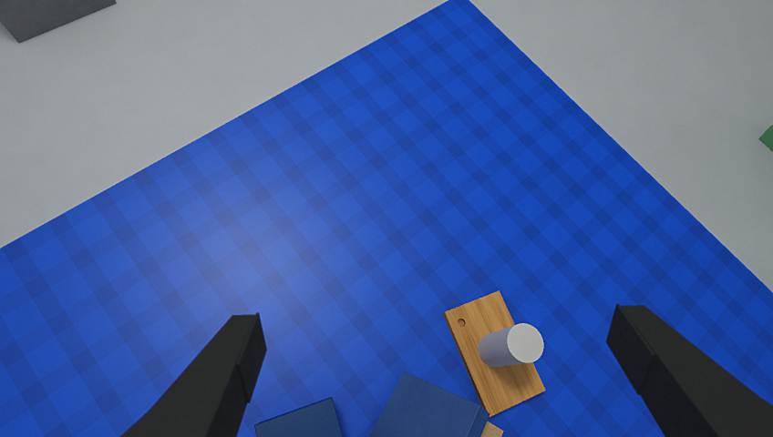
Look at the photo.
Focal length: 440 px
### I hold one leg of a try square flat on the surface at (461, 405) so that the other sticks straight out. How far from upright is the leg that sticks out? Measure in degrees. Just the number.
49

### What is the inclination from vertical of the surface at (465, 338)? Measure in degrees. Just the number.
90

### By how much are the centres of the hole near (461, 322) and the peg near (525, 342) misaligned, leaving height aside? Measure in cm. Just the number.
4

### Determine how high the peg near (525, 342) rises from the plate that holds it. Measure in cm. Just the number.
6

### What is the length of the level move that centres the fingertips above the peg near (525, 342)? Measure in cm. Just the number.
12

